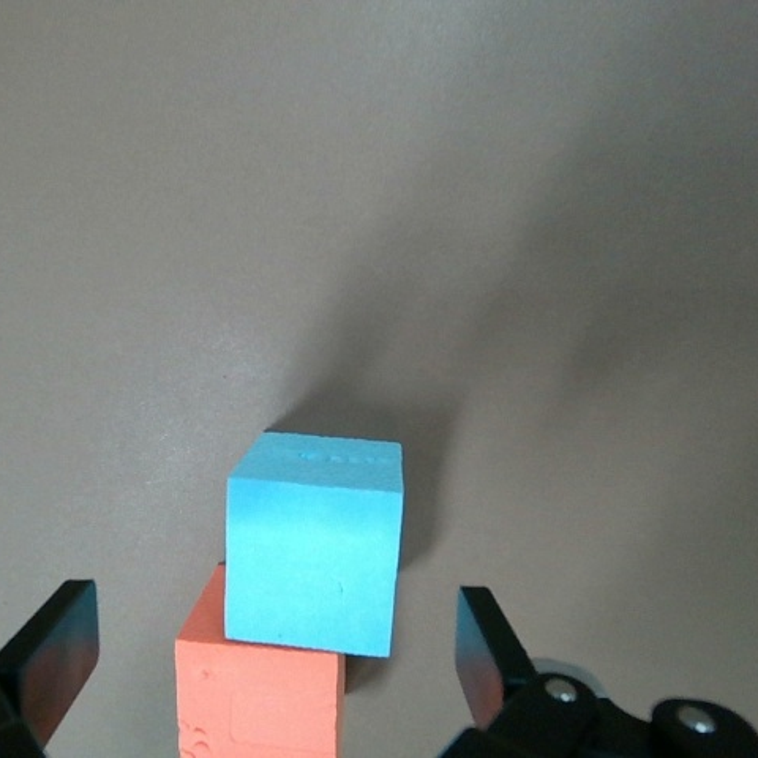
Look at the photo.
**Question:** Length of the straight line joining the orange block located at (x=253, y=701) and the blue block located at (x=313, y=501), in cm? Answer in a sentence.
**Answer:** In the real scene, the orange block located at (x=253, y=701) and the blue block located at (x=313, y=501) are separated by 8.1 cm, point to point.

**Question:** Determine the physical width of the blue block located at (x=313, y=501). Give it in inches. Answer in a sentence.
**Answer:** To fit around the blue block located at (x=313, y=501), the fingers should spread 2.3 in.

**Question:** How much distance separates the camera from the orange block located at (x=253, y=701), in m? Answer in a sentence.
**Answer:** From the lens, the orange block located at (x=253, y=701) is about 0.221 m away.

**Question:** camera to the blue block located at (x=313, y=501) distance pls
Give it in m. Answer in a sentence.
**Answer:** The depth of the blue block located at (x=313, y=501) is 0.205 m.

